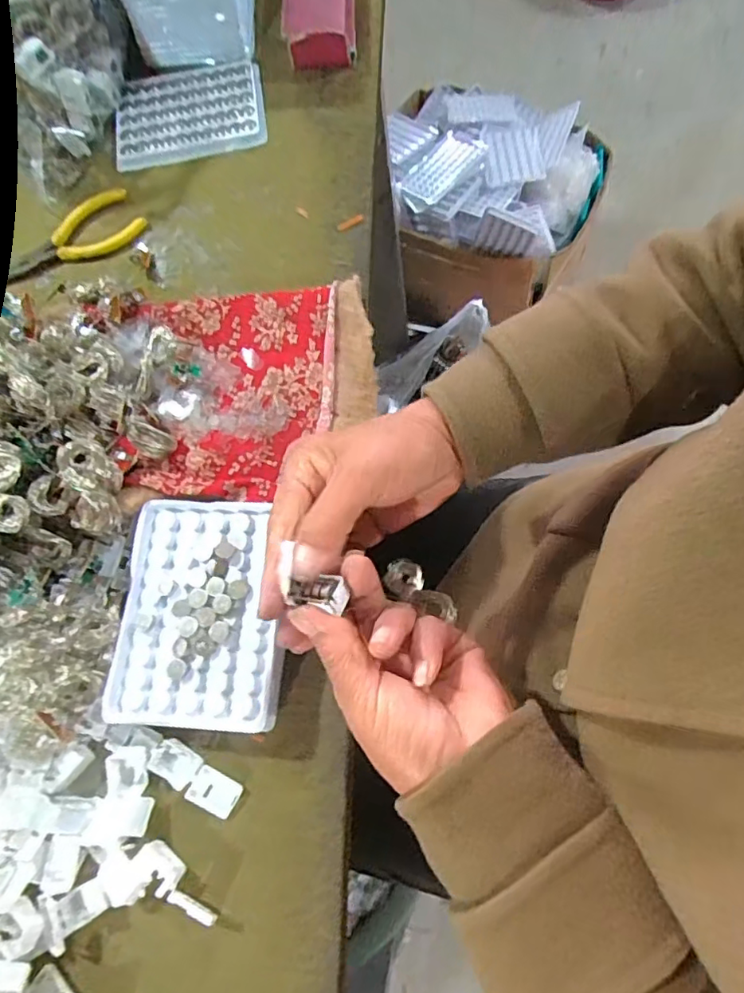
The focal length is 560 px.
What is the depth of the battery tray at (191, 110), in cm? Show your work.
Edge pixels: (115, 130), (264, 105)
True span ≈ 12.7 cm
Apparent span = √((264 − 115)² + (130 − 105)²) = 151 px
Depth = focal length × true span ÷ apparent span = 560 × 12.7 ÷ 151 = 47.1 cm
